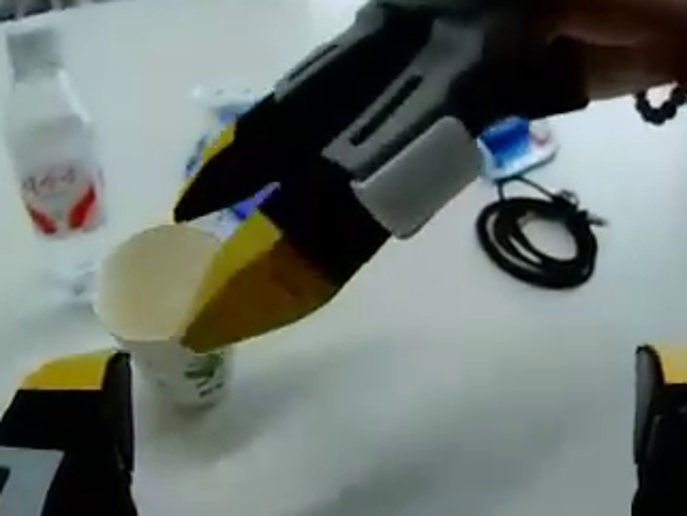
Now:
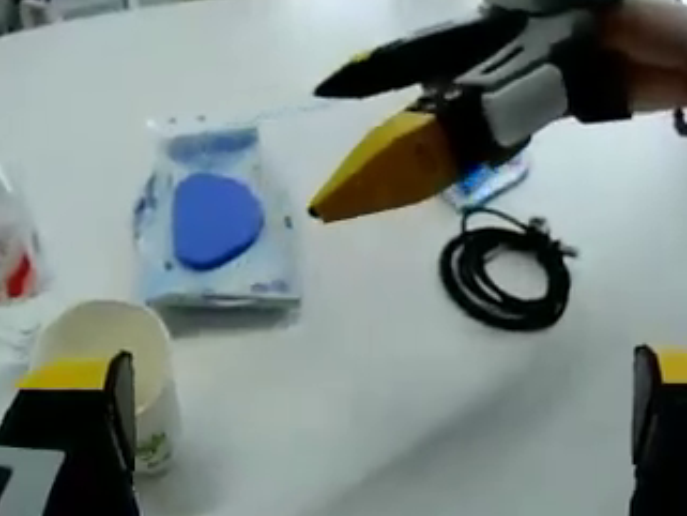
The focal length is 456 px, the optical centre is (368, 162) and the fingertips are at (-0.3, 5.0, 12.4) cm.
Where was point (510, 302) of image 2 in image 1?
[543, 262]
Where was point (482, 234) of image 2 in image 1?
[515, 202]
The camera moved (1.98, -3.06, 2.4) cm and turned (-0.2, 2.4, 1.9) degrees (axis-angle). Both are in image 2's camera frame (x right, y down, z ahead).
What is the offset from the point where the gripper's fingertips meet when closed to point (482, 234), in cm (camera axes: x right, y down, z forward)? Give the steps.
In image 1: (515, 202)
Lens distortion: small
Corrected for the turn = (515, 202) rotated by (0.2, -2.4, -1.9) degrees = (495, 195)
Shift in y = 195 - 234 = -39 px
Pixels from centre = 195 - 162 = 33 px
Depth = (focal length * move down - pixels from centre * move ahead) / shift = (456 * (-3.06) - 33 * 2.4) / (-39) = (-1395.36 - 79.2) / (-39) = -1474.56 / (-39) = 37.8 cm
Right of the camera: about 9.8 cm
Down from the camera: about 6.2 cm
From the fingertips = (right, down, depth) - fingertips = (9.8, 6.2, 37.8) - (-0.3, 5.0, 12.4) = (10.1, 1.2, 25.4) cm
If I closed now, would that point be between the fingertips? no
